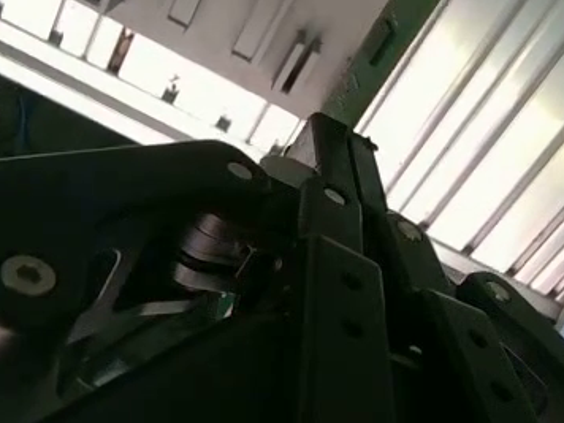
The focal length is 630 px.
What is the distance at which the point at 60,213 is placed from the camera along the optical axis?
8.6cm

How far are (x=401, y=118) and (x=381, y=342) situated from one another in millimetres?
341

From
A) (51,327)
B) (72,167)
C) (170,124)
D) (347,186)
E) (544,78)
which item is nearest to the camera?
(51,327)

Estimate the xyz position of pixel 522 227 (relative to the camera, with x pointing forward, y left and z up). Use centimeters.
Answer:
(44.6, -17.2, -1.1)

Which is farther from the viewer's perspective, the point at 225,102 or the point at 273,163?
the point at 225,102

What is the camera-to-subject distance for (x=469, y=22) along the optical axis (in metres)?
0.376

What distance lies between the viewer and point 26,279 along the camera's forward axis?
7.4 cm

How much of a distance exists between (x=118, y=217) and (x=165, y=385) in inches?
1.15

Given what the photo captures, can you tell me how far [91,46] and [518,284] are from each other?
0.348 metres

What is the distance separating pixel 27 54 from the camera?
16.12 inches

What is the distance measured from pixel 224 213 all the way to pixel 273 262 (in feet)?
0.051

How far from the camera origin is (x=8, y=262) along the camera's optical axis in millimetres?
75

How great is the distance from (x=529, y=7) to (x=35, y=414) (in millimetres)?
376

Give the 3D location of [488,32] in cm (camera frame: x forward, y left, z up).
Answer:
(37.9, -12.7, 11.0)

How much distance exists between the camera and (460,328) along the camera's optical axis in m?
0.097

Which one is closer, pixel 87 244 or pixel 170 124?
pixel 87 244

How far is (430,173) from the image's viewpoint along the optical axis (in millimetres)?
431

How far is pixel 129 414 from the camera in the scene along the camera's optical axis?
67mm

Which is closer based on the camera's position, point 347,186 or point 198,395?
point 198,395

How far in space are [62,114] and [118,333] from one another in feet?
4.286

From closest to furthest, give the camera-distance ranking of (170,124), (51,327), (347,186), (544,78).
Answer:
1. (51,327)
2. (347,186)
3. (544,78)
4. (170,124)

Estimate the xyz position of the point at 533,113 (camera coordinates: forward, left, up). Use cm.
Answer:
(40.3, -16.3, 6.4)

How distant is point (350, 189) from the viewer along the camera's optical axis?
13.6cm
